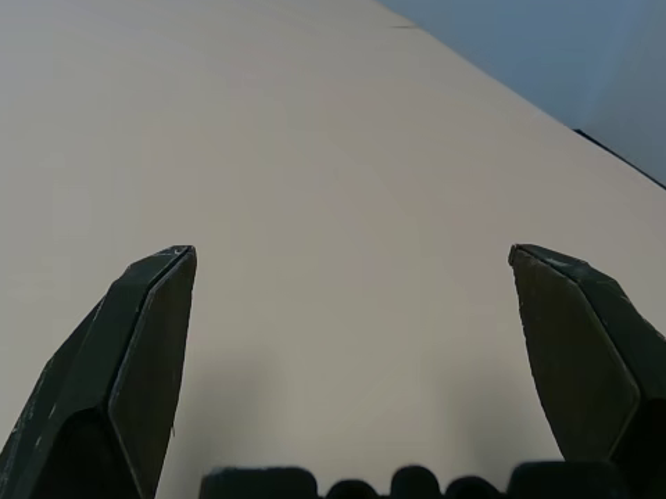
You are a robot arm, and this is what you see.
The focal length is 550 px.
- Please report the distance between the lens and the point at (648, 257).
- around 26.5 cm
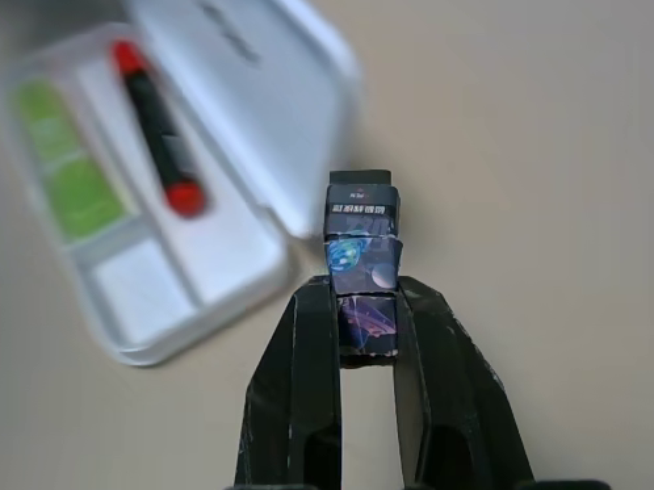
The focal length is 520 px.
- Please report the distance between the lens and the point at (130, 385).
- around 21.1 cm
